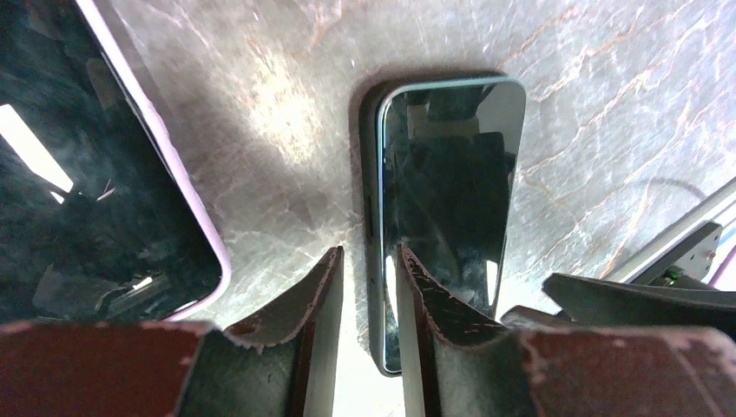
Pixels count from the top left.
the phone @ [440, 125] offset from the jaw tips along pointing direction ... 0.041m
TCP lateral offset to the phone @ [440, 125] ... right: 0.029m
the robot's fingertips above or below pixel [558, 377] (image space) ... above
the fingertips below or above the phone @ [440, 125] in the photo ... below
